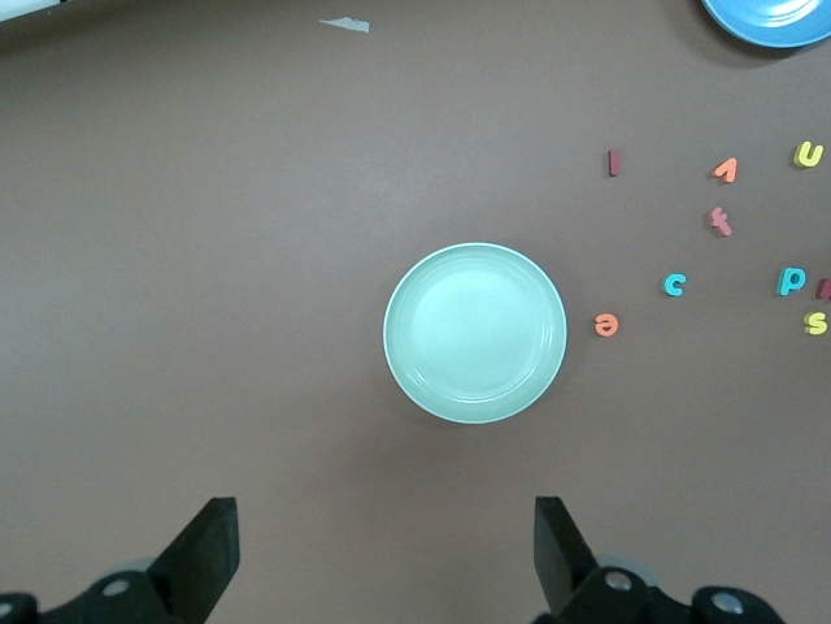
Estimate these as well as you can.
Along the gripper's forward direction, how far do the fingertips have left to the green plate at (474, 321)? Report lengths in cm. Estimated 40.1 cm.
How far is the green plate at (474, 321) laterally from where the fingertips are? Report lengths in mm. 71 mm to the right, approximately.
